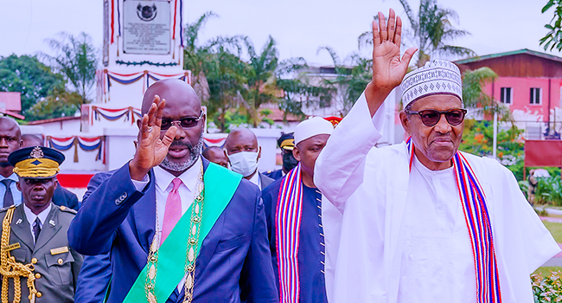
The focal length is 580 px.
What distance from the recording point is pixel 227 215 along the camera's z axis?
268 cm

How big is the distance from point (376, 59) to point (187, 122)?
91cm

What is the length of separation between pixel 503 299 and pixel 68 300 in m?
3.08

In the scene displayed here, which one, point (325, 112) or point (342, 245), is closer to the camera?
point (342, 245)

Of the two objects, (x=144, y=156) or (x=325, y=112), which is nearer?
(x=144, y=156)

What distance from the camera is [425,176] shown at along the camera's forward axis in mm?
2988

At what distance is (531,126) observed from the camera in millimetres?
35438

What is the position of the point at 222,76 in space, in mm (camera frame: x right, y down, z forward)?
(-2775, -3556, 27438)

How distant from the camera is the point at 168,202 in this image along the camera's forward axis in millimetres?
2695

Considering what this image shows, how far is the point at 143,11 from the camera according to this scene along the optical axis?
15.7 metres

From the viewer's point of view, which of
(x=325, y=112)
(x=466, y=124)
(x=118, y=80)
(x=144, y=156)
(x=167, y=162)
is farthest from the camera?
(x=325, y=112)

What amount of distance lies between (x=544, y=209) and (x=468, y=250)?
17.8 metres

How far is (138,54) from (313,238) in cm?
1274

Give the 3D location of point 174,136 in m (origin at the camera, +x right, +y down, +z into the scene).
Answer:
(-0.45, -0.06, 2.42)

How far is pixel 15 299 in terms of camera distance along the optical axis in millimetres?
4168

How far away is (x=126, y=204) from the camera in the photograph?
221cm

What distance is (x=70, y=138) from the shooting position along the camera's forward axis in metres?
14.1

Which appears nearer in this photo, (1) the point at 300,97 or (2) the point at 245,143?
(2) the point at 245,143

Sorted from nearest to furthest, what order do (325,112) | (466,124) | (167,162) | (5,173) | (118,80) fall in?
(167,162), (5,173), (118,80), (466,124), (325,112)

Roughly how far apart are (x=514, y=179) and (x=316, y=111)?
94.7 ft

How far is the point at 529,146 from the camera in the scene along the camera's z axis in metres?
23.4

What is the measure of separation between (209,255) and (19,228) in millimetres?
2491

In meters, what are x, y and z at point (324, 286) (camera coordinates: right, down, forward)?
(0.31, 0.95, 4.06)
